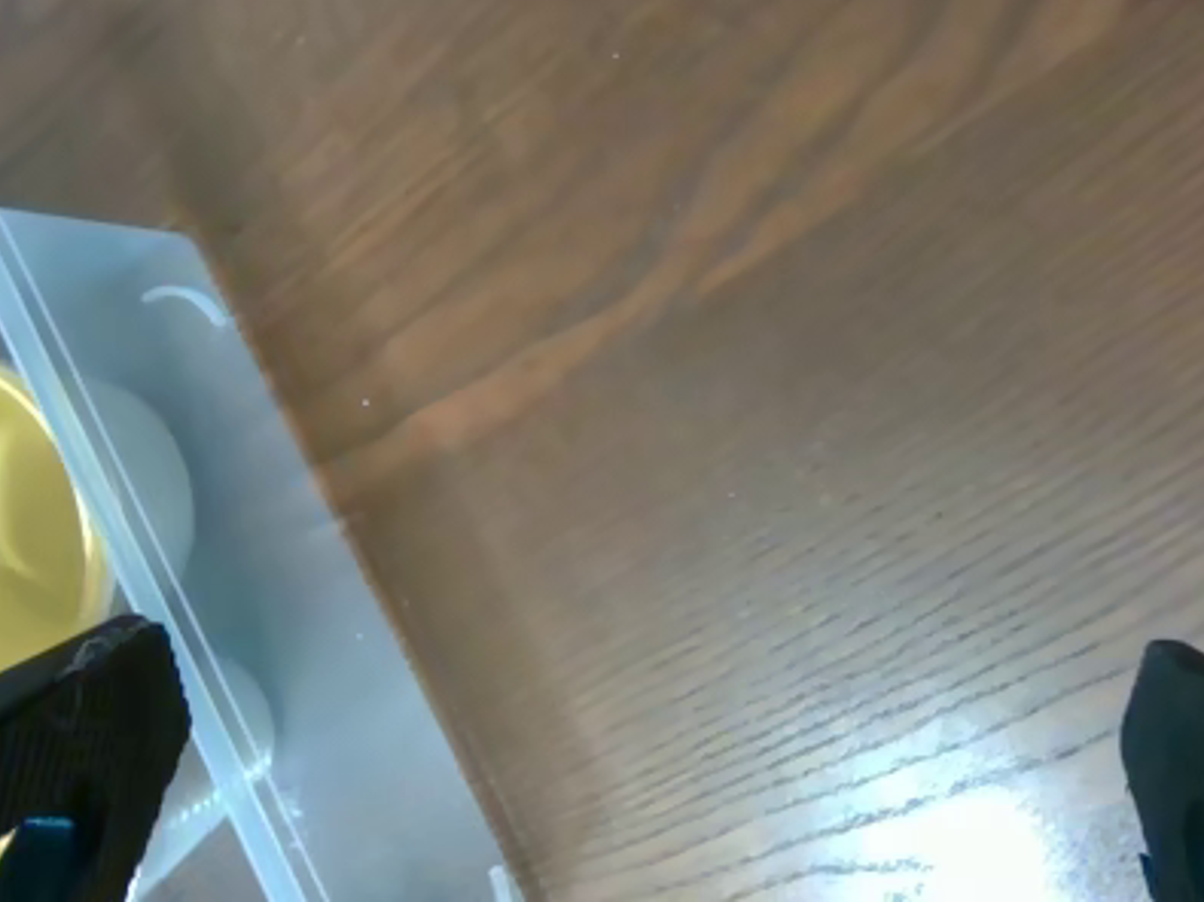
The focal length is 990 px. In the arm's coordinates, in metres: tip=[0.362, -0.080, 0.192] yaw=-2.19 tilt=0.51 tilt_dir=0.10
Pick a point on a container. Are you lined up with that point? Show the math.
Container: at (339, 821)
Going straight down, the gripper lands at: (883, 438)
Gap right in the image: about -0.191 m
Gap up in the image: about -0.153 m
Image right, in the arm's axes = (cos(yaw), sin(yaw)) = (cos(-2.19), sin(-2.19)) = (-0.580, -0.814)
Image up, in the arm's axes = (-sin(yaw), cos(yaw)) = (0.814, -0.580)
Move = gap right * image right + gap up * image up = -0.191 * (-0.580, -0.814) + (-0.153) * (0.814, -0.580) = (-0.014, 0.244) m
Goal = tip + move = (0.362, -0.080) + (-0.014, 0.244) = (0.348, 0.164) m
Distance to move = sqrt((-0.014)^2 + 0.244^2) = 0.244 m
Lined up (within 0.02 m)? 0.244 >= 0.02, so no
